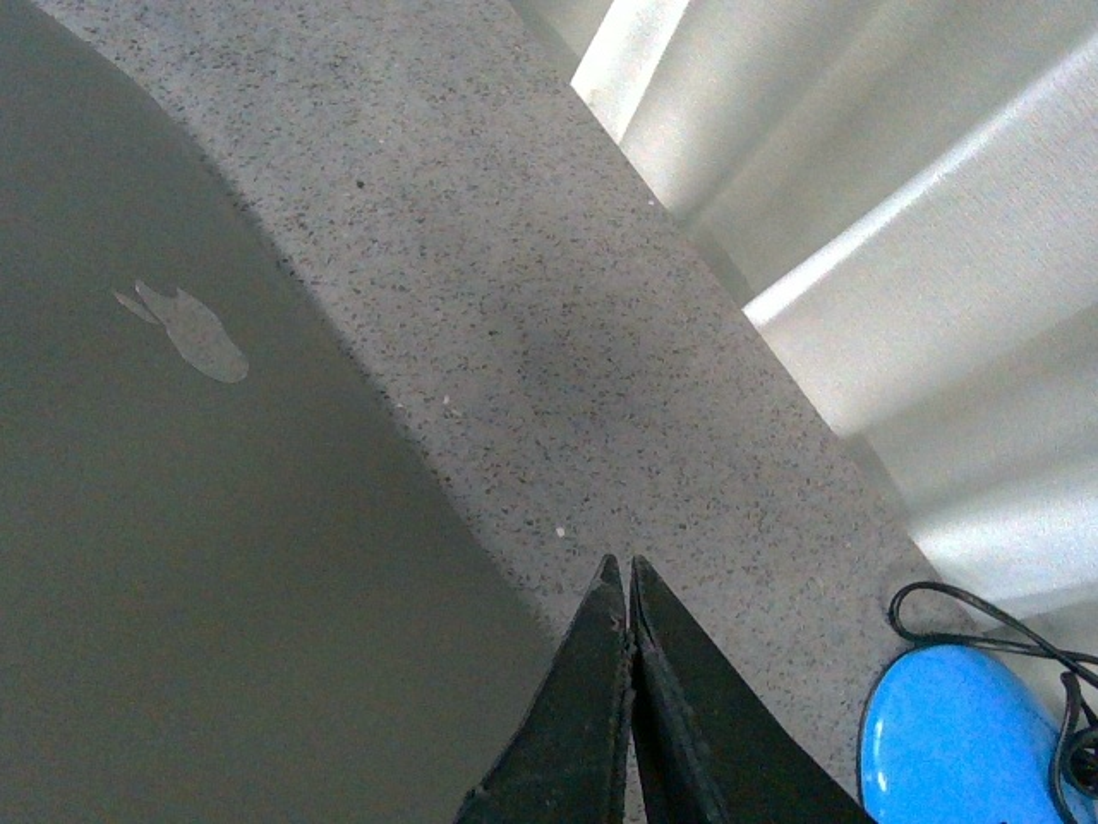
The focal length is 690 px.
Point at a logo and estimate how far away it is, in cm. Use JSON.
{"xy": [199, 339], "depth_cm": 25.0}
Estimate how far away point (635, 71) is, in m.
0.37
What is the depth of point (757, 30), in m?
0.32
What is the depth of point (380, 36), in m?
0.36
